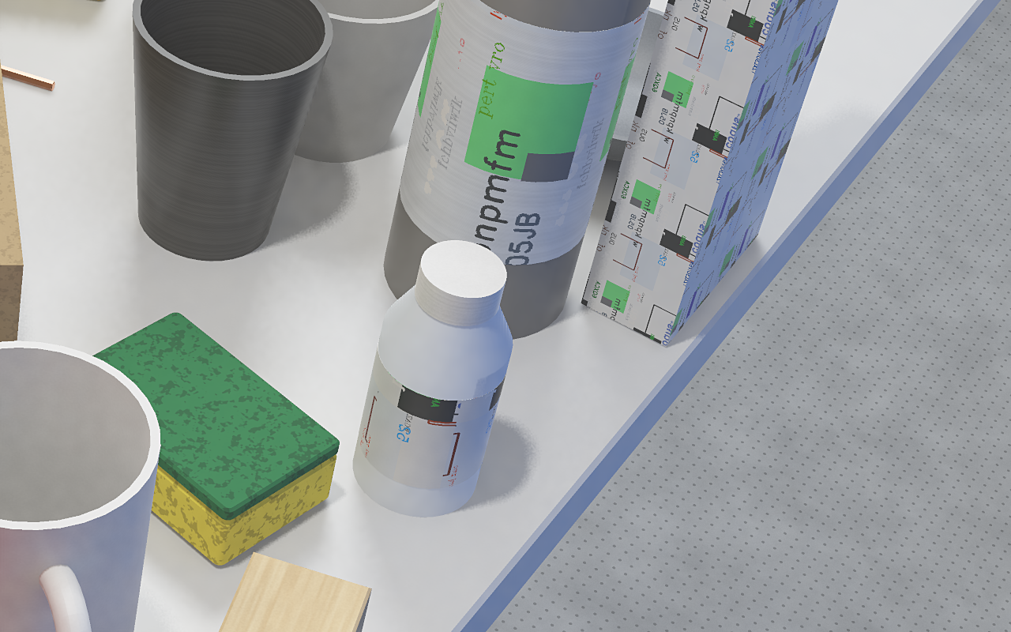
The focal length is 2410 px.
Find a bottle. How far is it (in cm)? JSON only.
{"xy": [435, 384], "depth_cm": 83.2}
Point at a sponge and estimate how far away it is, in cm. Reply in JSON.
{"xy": [223, 440], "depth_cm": 84.2}
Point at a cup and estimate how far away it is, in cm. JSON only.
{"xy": [219, 120], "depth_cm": 90.0}
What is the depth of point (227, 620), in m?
0.767
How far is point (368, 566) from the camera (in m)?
0.852
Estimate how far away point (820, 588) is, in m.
1.976
